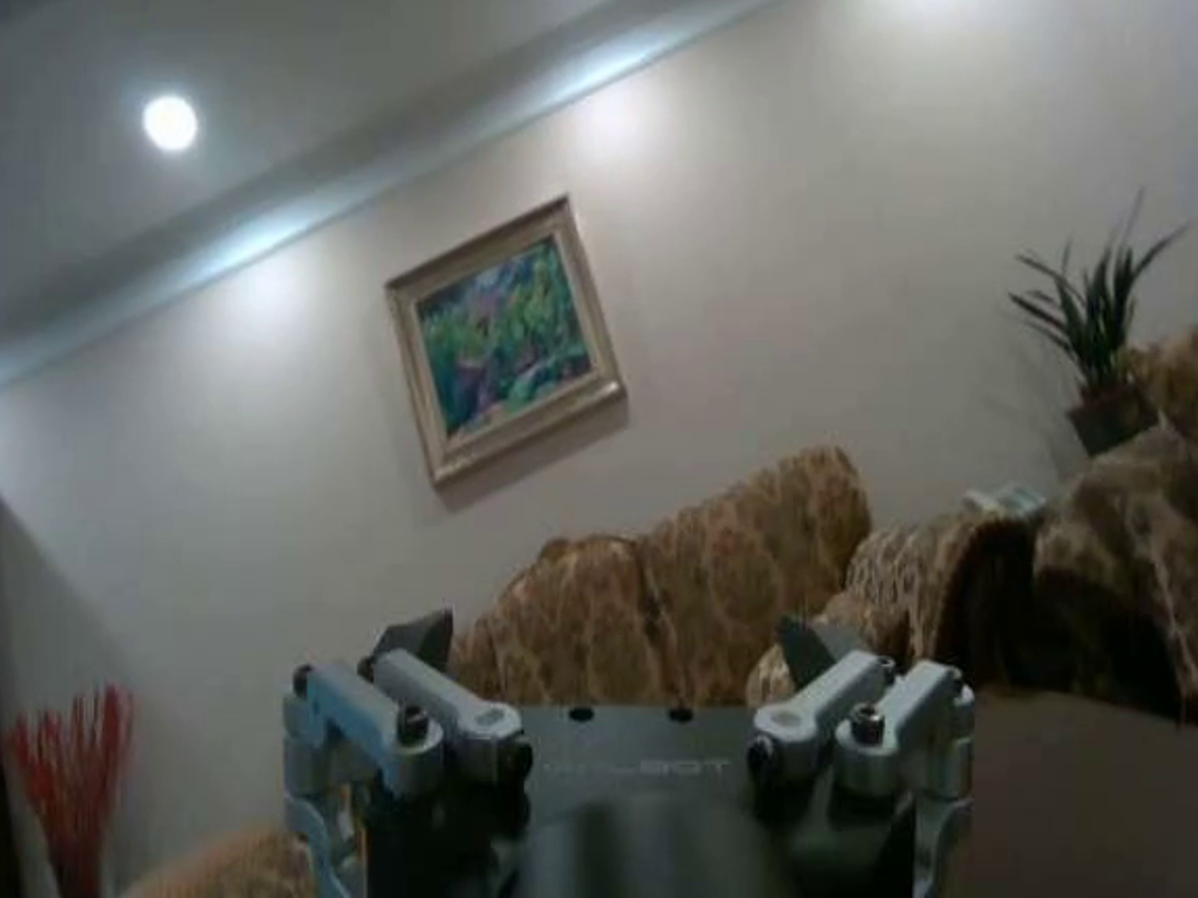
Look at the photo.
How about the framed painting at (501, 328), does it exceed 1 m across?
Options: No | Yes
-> No
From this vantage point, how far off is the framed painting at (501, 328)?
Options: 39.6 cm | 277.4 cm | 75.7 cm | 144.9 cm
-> 277.4 cm
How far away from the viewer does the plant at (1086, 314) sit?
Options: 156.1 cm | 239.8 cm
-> 239.8 cm
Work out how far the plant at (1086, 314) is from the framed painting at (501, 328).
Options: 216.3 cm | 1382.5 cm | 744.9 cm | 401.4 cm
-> 216.3 cm
